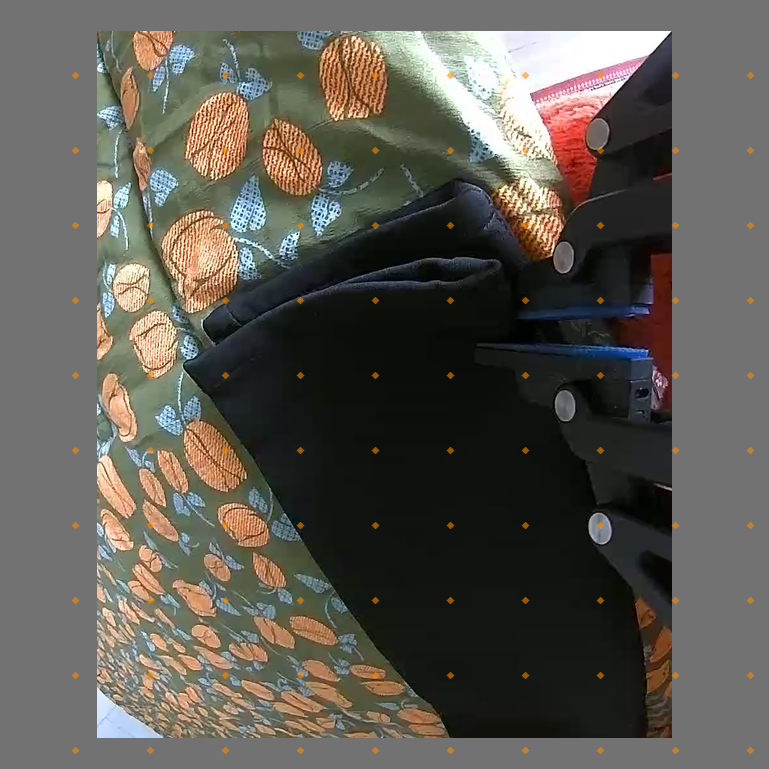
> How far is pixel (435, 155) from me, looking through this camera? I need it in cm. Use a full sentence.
The distance between the lens and pixel (435, 155) is 10.7 cm.
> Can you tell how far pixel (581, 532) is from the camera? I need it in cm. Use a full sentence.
From where the picture was taken, pixel (581, 532) is about 12.7 cm away.
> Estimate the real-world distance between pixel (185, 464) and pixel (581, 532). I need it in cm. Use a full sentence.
Pixel (185, 464) and pixel (581, 532) are 20.3 cm apart.
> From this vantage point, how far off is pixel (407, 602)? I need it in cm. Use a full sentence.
Measured from the camera, pixel (407, 602) is 16.7 cm away.
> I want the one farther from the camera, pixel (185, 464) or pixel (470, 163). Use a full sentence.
Between pixel (185, 464) and pixel (470, 163), the object deeper in the scene is pixel (185, 464).
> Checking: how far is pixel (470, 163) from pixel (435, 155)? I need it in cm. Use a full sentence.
As the crow flies, pixel (470, 163) to pixel (435, 155) is 1.2 cm.
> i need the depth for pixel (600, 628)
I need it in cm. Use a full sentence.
The z-distance from the camera to pixel (600, 628) is 14.0 cm.
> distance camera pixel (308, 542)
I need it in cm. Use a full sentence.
The scene depth at pixel (308, 542) is 17.0 cm.
